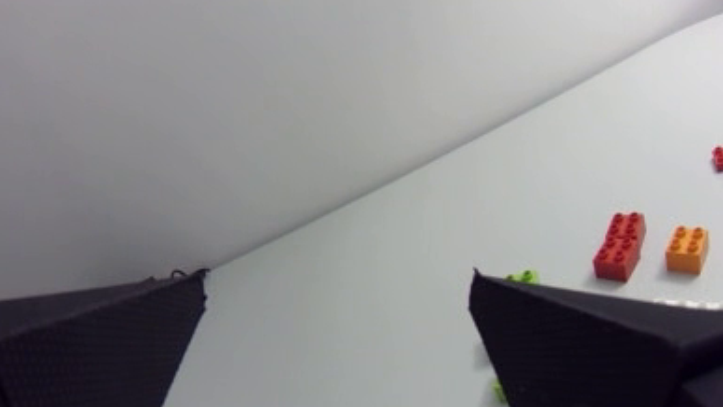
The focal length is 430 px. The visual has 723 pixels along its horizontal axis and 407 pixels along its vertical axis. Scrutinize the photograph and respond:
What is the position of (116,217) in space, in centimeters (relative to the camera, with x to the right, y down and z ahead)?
(-52.1, 3.7, 80.1)

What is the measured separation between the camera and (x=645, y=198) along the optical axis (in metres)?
0.361

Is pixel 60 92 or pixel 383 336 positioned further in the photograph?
pixel 60 92

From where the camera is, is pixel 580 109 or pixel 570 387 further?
pixel 580 109

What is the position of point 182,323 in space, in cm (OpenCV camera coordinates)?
(-4.5, 3.2, 9.9)

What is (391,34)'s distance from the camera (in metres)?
0.723

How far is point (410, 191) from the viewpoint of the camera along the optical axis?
0.715 meters

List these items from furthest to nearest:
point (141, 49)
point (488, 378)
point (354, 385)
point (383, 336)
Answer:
point (141, 49) → point (383, 336) → point (354, 385) → point (488, 378)

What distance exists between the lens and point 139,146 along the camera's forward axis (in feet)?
2.478

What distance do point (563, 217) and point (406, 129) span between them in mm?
417

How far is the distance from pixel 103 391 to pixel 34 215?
101.6 cm

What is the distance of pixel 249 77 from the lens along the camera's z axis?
730 millimetres

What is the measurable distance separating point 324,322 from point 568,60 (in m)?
0.689

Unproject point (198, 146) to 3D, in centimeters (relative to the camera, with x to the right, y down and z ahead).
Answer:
(-31.1, -10.7, 76.7)

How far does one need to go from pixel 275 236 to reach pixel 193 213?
175mm

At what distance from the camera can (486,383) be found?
0.939ft

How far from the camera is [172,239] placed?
2.718 feet

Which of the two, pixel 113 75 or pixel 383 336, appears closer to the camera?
pixel 383 336

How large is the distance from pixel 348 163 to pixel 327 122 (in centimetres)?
8.7

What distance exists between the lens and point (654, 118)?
476mm

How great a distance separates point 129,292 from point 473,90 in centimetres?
77.2

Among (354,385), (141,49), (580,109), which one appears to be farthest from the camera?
(141,49)

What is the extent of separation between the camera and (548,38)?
740mm
